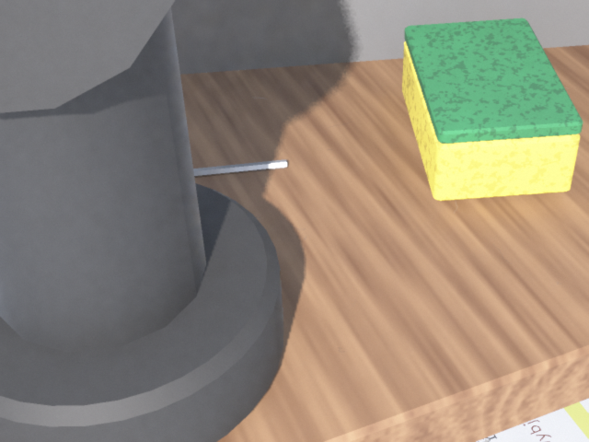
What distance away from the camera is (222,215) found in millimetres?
313

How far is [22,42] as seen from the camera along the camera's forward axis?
18.8 cm

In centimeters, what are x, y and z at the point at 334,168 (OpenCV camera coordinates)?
(1.7, -2.3, 39.0)

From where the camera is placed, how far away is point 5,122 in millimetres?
216

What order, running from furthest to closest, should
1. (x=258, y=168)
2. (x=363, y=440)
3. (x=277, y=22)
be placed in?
1. (x=277, y=22)
2. (x=258, y=168)
3. (x=363, y=440)

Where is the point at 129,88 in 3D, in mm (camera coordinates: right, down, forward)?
(-40, -32, 223)

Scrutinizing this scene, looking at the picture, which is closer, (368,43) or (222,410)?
(222,410)

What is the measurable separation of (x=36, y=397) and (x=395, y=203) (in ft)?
0.561

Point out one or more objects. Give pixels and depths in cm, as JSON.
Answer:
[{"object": "sponge", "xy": [488, 110], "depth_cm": 35.7}]

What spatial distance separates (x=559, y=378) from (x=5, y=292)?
0.182 m

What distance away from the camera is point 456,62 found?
1.265ft

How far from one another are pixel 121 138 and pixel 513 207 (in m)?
0.190

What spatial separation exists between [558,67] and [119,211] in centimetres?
27.8

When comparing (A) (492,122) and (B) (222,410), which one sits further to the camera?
(A) (492,122)

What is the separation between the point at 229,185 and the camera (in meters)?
0.384

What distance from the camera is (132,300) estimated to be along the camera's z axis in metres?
0.261

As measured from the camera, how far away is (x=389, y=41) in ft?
1.481

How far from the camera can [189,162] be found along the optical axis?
0.265m
